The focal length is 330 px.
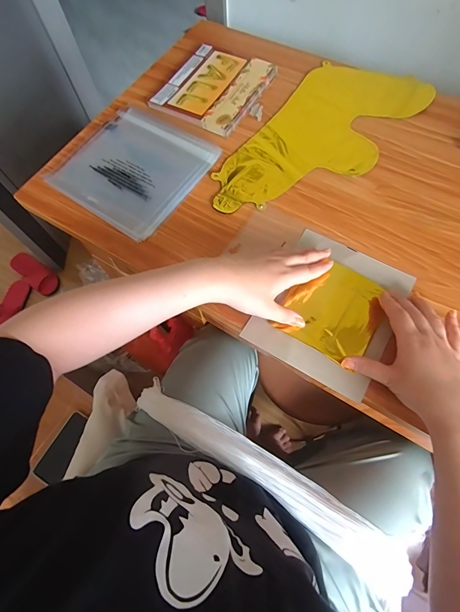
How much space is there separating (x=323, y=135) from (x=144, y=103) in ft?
1.065

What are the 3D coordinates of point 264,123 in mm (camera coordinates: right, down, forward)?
(61, -322, 573)

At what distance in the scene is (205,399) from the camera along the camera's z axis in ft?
1.887

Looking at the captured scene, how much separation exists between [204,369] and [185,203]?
29.1cm

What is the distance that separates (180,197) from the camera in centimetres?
51.0

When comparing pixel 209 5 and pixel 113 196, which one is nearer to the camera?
pixel 113 196

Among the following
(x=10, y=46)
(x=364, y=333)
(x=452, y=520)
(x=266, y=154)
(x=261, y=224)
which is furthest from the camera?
(x=10, y=46)

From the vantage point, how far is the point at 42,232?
4.474 feet

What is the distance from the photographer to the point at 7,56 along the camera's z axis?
45.65 inches

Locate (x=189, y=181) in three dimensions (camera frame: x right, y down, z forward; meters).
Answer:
(-0.065, -0.199, 0.520)

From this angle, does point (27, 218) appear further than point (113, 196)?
Yes

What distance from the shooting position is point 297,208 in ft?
1.614

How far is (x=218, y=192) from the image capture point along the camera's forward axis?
1.680 ft

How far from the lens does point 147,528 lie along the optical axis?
255 mm

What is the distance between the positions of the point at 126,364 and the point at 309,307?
2.809ft

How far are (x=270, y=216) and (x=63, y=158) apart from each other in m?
0.370

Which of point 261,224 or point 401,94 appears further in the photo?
point 401,94

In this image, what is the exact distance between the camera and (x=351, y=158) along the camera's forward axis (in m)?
0.525

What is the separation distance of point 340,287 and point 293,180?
19.8cm

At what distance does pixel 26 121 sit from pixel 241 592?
5.326ft

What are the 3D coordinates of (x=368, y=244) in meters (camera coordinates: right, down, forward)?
(0.199, -0.088, 0.468)

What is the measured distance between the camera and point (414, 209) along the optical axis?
48.4cm

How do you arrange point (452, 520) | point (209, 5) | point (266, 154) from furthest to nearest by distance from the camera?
point (209, 5)
point (266, 154)
point (452, 520)
